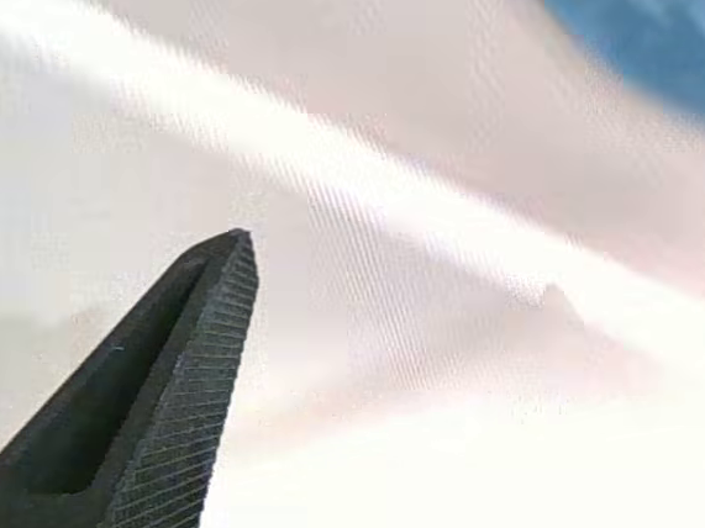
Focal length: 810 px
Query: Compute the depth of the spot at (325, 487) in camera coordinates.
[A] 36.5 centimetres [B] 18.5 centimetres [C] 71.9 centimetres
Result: A
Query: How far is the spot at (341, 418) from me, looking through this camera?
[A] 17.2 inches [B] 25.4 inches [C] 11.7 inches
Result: C
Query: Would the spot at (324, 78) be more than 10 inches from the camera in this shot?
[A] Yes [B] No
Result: B
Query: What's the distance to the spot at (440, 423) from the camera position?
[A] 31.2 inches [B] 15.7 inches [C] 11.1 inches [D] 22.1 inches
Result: C
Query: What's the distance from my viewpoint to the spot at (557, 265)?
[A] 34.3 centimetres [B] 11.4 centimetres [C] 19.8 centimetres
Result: C
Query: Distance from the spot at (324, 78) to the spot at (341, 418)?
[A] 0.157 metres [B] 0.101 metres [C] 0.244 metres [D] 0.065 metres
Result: A
